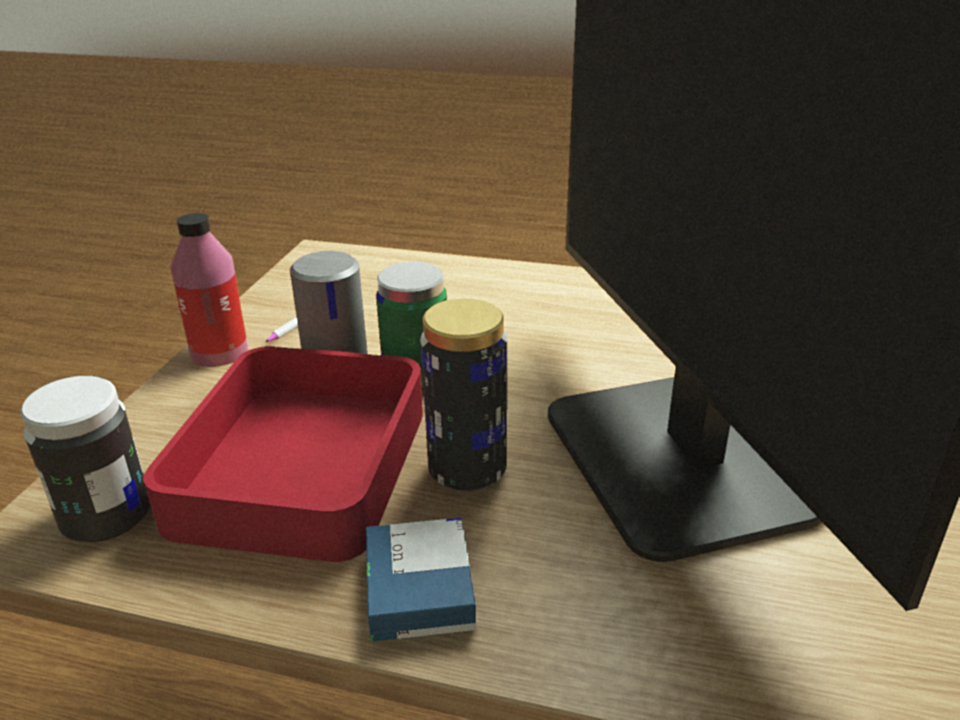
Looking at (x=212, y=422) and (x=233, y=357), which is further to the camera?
(x=233, y=357)

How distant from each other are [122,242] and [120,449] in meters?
2.54

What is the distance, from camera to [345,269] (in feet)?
2.56

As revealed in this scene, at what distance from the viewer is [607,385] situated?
82.9 centimetres

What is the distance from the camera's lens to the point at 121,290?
2594 millimetres

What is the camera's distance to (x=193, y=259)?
2.666 feet

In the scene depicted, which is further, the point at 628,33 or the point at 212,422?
the point at 212,422

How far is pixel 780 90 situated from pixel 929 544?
271 millimetres

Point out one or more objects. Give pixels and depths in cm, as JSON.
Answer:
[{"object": "bin", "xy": [289, 453], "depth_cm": 73.7}, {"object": "can", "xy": [329, 302], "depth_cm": 78.0}]

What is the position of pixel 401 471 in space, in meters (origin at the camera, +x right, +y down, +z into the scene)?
(-0.068, 0.096, 0.718)

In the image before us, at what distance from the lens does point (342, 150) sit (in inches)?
148.70

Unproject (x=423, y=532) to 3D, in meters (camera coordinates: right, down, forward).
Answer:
(-0.042, 0.128, 0.617)

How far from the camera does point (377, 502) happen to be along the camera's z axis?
0.65 meters

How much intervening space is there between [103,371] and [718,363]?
1955mm

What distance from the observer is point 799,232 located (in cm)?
50.2

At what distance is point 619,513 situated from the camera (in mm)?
655

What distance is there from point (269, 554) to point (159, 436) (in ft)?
0.67

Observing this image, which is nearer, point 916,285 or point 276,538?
point 916,285
